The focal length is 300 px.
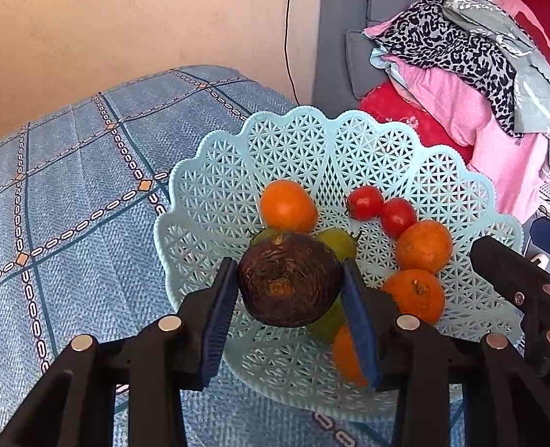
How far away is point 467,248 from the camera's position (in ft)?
0.585

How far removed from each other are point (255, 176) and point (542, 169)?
1.116 m

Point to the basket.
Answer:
(389, 143)

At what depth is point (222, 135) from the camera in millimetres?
196

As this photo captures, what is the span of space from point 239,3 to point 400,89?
77.0cm

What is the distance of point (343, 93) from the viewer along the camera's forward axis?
53.31 inches

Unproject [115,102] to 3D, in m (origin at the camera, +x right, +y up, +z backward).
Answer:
(-0.216, 0.155, -0.342)

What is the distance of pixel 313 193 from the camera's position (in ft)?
0.768

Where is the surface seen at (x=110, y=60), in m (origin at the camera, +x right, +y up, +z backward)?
(-0.578, 0.539, -0.822)

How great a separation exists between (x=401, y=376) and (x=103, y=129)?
1.177 ft

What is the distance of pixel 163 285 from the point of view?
0.185 meters

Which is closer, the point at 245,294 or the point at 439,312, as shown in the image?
the point at 245,294

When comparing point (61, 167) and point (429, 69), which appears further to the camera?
point (429, 69)

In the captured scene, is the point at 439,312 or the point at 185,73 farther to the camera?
the point at 185,73

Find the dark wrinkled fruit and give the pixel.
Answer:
(289, 284)

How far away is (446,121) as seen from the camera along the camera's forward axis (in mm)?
1012

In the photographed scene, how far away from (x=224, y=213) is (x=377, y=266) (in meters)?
0.106

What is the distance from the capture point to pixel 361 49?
1.150m

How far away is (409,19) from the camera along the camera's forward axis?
105.0 centimetres
